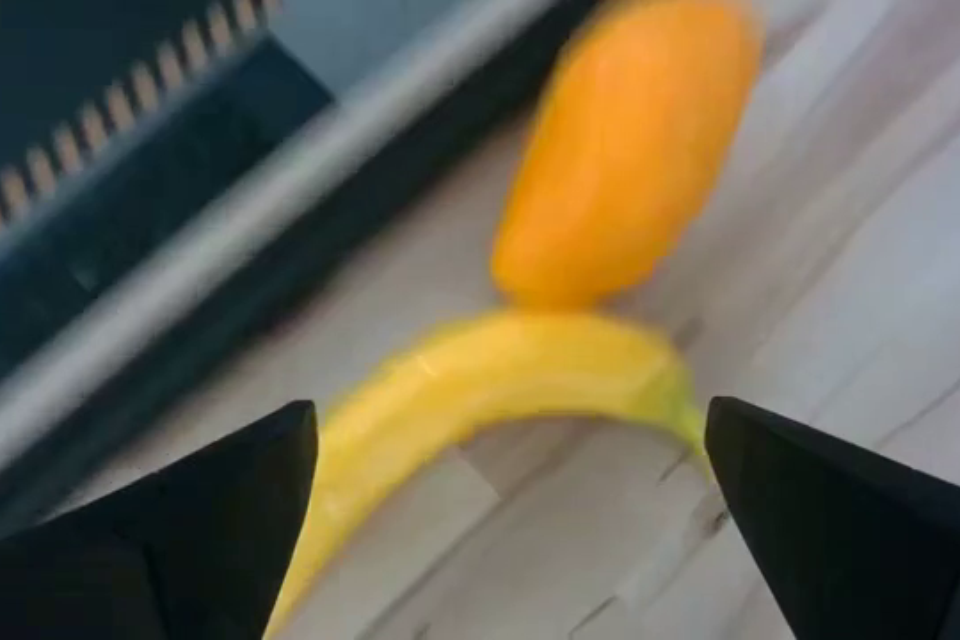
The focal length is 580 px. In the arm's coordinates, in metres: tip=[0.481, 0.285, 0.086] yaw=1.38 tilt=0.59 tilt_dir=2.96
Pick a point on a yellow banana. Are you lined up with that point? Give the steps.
Yellow banana: pixel (480, 381)
Spot straight below the gripper: (492, 444)
Gap right in the picture ~ -0.004 m
Gap up in the picture ~ 0.017 m
Picture right, in the arm's axes = (cos(yaw), sin(yaw)) = (cos(1.38), sin(1.38)) = (0.190, 0.982)
Picture up, in the arm's axes = (-sin(yaw), cos(yaw)) = (-0.982, 0.190)
Move = gap right * picture right + gap up * picture up = -0.004 * (0.190, 0.982) + 0.017 * (-0.982, 0.190) = (-0.017, -0.001) m
New position = tip + move = (0.481, 0.285) + (-0.017, -0.001) = (0.464, 0.284) m
Distance to move = sqrt((-0.017)**2 + (-0.001)**2) = 0.017 m
Lined up (within 0.02 m)? 0.017 < 0.02, so yes
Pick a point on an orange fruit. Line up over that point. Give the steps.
Orange fruit: pixel (632, 143)
Spot straight below the gripper: (492, 444)
Gap right in the picture ~ 0.040 m
Gap up in the picture ~ 0.083 m
Picture right, in the arm's axes = (cos(yaw), sin(yaw)) = (cos(1.38), sin(1.38)) = (0.190, 0.982)
Picture up, in the arm's axes = (-sin(yaw), cos(yaw)) = (-0.982, 0.190)
Move = gap right * picture right + gap up * picture up = 0.040 * (0.190, 0.982) + 0.083 * (-0.982, 0.190) = (-0.074, 0.055) m
New position = tip + move = (0.481, 0.285) + (-0.074, 0.055) = (0.407, 0.340) m
Distance to move = sqrt((-0.074)**2 + 0.055**2) = 0.092 m
Lined up before the move (within 0.02 m)? 0.092 >= 0.02, so no
